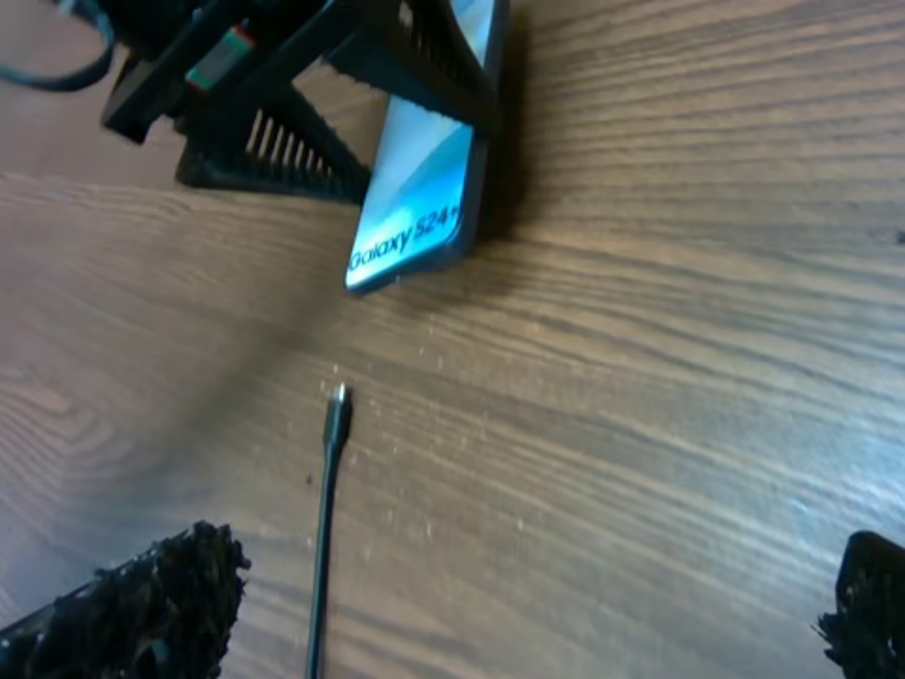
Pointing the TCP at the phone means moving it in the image up.
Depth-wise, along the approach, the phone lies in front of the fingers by 160 mm.
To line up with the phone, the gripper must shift left.
